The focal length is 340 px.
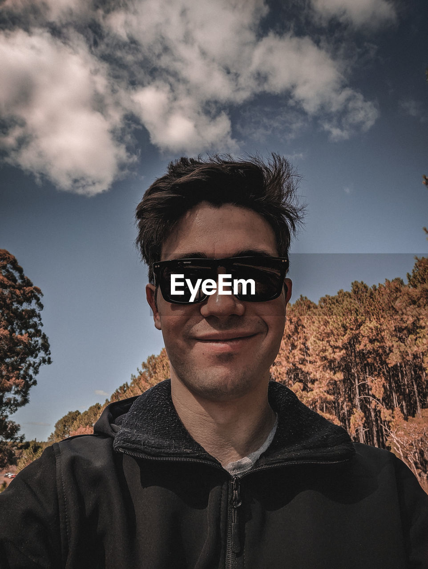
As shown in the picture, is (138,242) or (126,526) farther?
(138,242)

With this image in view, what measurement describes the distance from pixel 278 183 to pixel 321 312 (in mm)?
24803

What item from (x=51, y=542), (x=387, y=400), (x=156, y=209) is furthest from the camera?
(x=387, y=400)

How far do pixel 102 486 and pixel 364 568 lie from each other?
1.23 m

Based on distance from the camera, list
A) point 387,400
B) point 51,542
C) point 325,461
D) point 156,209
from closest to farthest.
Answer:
point 51,542 < point 325,461 < point 156,209 < point 387,400

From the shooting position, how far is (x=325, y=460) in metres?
1.68

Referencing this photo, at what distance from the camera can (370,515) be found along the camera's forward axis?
1.61 meters

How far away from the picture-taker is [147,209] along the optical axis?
209 centimetres

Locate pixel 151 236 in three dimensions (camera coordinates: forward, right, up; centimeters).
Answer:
(211, -39, 30)

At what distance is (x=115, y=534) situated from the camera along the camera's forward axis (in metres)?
1.45

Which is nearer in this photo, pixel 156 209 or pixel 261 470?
pixel 261 470

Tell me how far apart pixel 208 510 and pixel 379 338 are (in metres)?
24.2

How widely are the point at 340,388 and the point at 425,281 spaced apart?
37.8 feet

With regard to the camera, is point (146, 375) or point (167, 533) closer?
point (167, 533)

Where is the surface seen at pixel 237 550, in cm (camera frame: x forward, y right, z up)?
(146, 10, -116)

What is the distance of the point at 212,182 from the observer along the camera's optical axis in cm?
198

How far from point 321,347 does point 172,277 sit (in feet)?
71.5

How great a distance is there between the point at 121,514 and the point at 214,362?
0.76 metres

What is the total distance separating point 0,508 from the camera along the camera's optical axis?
1.37m

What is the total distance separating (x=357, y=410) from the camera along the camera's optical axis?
2161 cm

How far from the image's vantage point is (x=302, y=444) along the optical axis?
5.70 ft

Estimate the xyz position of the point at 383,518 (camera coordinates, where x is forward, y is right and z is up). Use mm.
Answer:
(1613, 814, -1129)

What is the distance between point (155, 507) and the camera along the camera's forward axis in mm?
1507
